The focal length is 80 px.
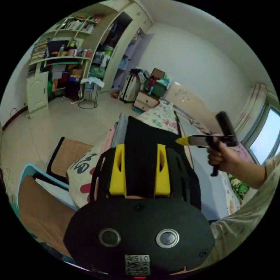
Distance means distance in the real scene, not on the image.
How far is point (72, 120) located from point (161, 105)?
1686 mm

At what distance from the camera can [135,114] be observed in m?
2.05

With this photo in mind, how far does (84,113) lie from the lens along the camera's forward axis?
1338 mm

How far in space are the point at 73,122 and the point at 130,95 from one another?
173.7 cm

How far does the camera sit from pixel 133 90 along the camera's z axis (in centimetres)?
207.7

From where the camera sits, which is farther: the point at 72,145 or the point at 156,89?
the point at 156,89

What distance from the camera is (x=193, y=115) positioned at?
205.0 cm

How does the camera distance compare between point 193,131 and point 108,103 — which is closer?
point 193,131

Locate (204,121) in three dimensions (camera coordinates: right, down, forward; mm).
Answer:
(1924, -633, 1978)

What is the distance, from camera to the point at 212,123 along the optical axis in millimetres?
1888

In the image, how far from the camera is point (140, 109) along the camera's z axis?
208.3cm

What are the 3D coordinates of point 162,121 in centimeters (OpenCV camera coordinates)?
(22.4, -22.8, 83.0)

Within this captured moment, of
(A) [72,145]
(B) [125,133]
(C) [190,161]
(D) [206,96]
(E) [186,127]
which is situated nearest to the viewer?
(B) [125,133]

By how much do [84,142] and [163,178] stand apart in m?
1.20

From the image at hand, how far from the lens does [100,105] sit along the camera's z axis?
5.740 ft

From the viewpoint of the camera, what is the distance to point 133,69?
65.49 inches

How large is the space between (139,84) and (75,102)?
1.76 m

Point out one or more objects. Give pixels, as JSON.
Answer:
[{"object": "brown chair", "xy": [38, 210]}, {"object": "black t-shirt", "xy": [142, 131]}, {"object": "wire stool", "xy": [89, 93]}, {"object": "window", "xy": [265, 137]}]
